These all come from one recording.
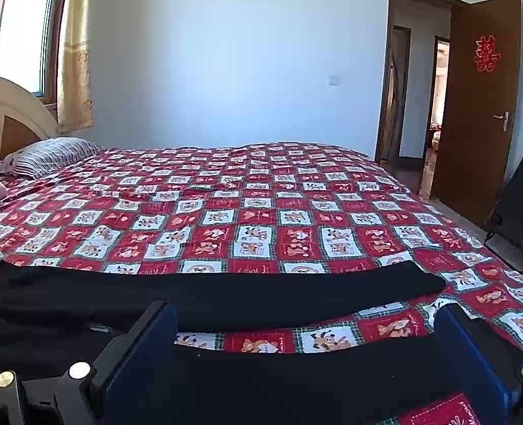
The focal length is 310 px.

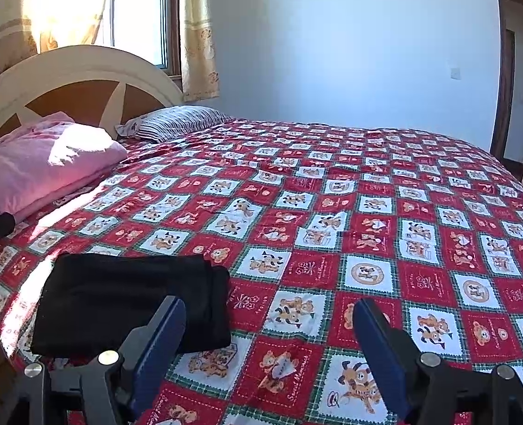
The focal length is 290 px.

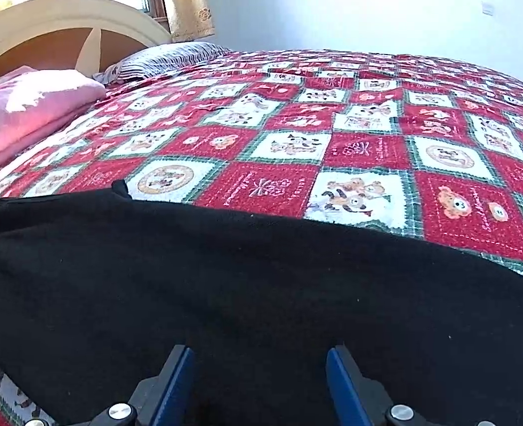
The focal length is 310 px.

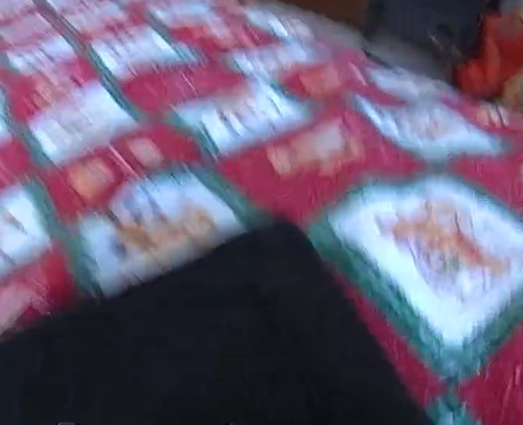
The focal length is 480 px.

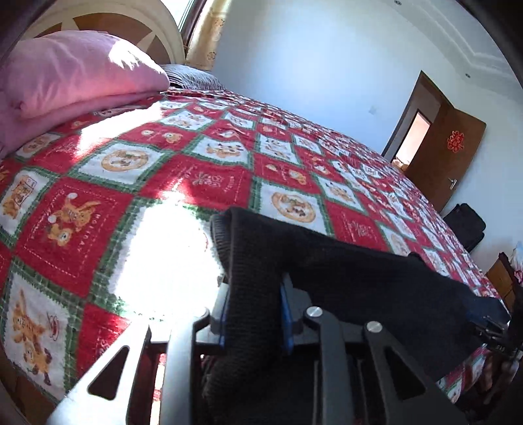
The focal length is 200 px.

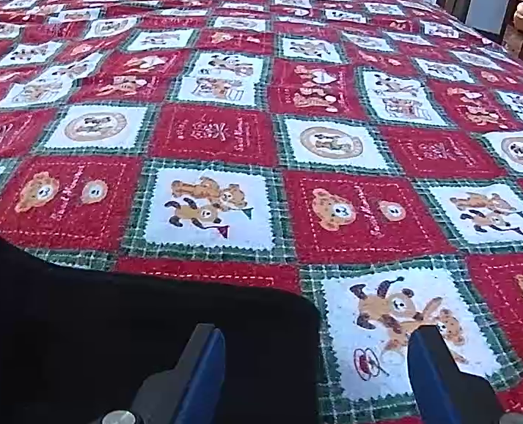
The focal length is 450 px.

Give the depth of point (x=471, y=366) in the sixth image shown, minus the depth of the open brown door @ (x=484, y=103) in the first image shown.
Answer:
-6.1ft.
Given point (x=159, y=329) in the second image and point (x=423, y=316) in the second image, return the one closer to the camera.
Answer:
Point (x=159, y=329) in the second image.
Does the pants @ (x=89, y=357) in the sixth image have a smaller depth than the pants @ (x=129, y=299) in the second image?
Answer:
Yes.
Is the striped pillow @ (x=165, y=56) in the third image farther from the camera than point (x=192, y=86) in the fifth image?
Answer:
Yes.
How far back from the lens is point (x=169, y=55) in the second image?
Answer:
About 5.9ft.
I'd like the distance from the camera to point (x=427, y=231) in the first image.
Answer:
About 2.4ft.
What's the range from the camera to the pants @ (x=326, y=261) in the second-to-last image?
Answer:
About 0.4ft.
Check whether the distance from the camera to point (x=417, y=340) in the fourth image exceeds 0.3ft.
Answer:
Yes.
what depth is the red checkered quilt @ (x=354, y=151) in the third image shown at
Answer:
About 1.0ft.
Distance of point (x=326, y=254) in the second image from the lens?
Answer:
About 1.5ft.
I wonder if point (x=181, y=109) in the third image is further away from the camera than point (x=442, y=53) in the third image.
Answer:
No.
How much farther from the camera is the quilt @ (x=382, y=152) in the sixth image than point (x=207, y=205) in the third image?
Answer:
0.4ft.
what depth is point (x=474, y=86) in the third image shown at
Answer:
About 2.1ft.
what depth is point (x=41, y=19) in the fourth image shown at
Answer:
About 2.2ft.
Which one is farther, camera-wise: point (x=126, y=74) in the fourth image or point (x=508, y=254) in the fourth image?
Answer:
Point (x=126, y=74) in the fourth image.
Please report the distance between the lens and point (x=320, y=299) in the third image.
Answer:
About 0.5ft.
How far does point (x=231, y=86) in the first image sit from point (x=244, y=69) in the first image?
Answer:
About 0.6ft.
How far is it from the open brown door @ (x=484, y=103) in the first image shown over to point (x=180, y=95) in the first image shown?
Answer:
About 8.4ft.
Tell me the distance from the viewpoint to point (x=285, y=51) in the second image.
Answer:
About 7.0ft.
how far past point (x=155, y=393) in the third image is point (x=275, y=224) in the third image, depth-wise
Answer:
About 0.3ft.
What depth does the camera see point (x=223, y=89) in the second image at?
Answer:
About 8.1ft.
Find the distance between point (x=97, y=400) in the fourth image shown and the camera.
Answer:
About 0.4ft.
